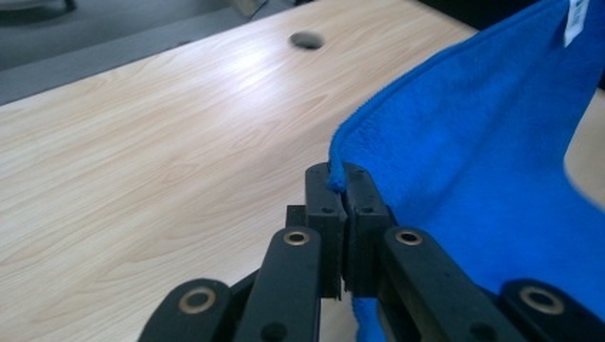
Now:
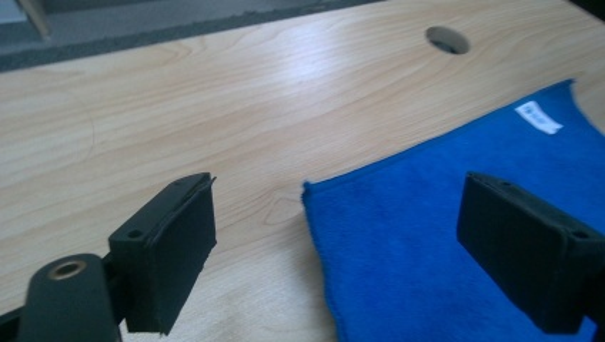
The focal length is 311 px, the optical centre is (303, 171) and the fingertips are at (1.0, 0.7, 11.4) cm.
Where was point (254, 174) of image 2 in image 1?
[158, 153]
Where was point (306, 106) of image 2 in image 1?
[194, 104]
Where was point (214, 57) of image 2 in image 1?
[124, 83]
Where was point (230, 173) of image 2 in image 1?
[140, 155]
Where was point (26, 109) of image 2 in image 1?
out of view
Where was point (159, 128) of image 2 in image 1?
[86, 137]
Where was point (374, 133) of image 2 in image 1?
[244, 114]
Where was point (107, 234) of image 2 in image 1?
[56, 205]
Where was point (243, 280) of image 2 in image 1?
[151, 215]
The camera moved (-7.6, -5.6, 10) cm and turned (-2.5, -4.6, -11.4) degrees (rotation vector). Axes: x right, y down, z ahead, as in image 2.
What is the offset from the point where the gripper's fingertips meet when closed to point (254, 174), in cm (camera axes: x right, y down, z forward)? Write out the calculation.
Match in image 1: (158, 153)
Lens distortion: small
Corrected for the turn = (158, 153) rotated by (2.5, 4.6, 11.4) degrees = (194, 115)
Shift in x = 194 - 254 = -60 px
Pixels from centre = 194 - 303 = -109 px
Depth = (focal length · move right - pixels from centre · move ahead) / shift = (311 · (-7.6) - (-109) · 10) / (-60) = (-2363.6 - (-1090)) / (-60) = -1273.6 / (-60) = 21.2 cm
Right of the camera = (x - centre x) · depth / focal length = (254 - 303) · 21.2 / 311 = -3.3 cm
Down from the camera = (y - centre y) · depth / focal length = (174 - 171) · 21.2 / 311 = 0.2 cm
Offset = (right, down, depth) - fingertips = (-3.3, 0.2, 21.2) - (1.0, 0.7, 11.4) = (-4.3, -0.5, 9.8) cm
Is that point where the fingertips would close? no
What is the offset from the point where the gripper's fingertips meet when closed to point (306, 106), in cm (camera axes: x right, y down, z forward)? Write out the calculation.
Match in image 1: (194, 104)
Lens distortion: small
Corrected for the turn = (194, 104) rotated by (2.5, 4.6, 11.4) degrees = (236, 74)
Shift in x = 236 - 306 = -70 px
Pixels from centre = 236 - 303 = -67 px
Depth = (focal length · move right - pixels from centre · move ahead) / shift = (311 · (-7.6) - (-67) · 10) / (-70) = (-2363.6 - (-670)) / (-70) = -1693.6 / (-70) = 24.2 cm
Right of the camera = (x - centre x) · depth / focal length = (306 - 303) · 24.2 / 311 = 0.2 cm
Down from the camera = (y - centre y) · depth / focal length = (106 - 171) · 24.2 / 311 = -5.1 cm
Offset = (right, down, depth) - fingertips = (0.2, -5.1, 24.2) - (1.0, 0.7, 11.4) = (-0.8, -5.8, 12.8) cm
Is that point where the fingertips would close? no
